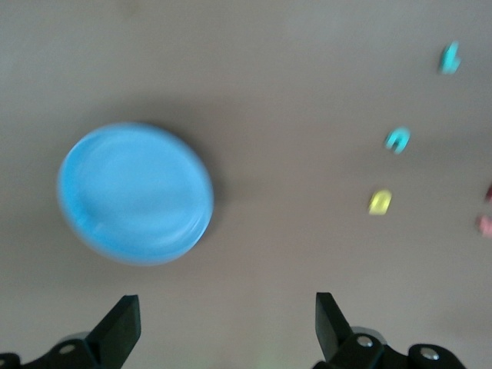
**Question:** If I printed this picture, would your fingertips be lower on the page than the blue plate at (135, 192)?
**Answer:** yes

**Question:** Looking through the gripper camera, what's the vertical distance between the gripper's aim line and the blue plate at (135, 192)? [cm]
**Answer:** 3.4 centimeters up

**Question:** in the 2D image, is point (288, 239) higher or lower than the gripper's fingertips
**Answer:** higher

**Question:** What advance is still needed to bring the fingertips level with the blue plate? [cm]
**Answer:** 24.9 centimeters

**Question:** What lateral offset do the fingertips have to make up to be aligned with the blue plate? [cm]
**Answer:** 14.5 centimeters to the left

